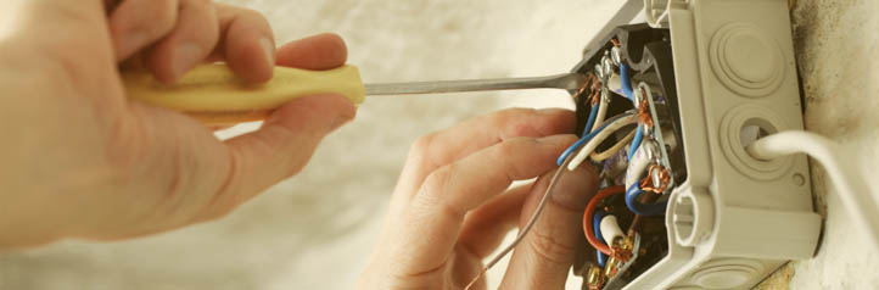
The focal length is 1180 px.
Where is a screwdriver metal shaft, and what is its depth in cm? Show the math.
Location: (480, 85)
Opposite edges: (368, 90), (584, 81)
Span in pixels = sqrt((584 - 368)^2 + (90 - 81)^2) = 216 px
Physical span ≈ 9.7 cm
Distance = focal length * physical span / span in pixels = 1180 * 9.7 / 216 = 53.0 cm
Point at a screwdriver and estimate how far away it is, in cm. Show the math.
Location: (286, 85)
Opposite edges: (129, 93), (582, 82)
Span in pixels = sqrt((582 - 129)^2 + (93 - 82)^2) = 453 px
Physical span ≈ 15.7 cm
Distance = focal length * physical span / span in pixels = 1180 * 15.7 / 453 = 40.9 cm
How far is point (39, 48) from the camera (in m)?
0.352
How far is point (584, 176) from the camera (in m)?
0.517
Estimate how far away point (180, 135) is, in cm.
38.3
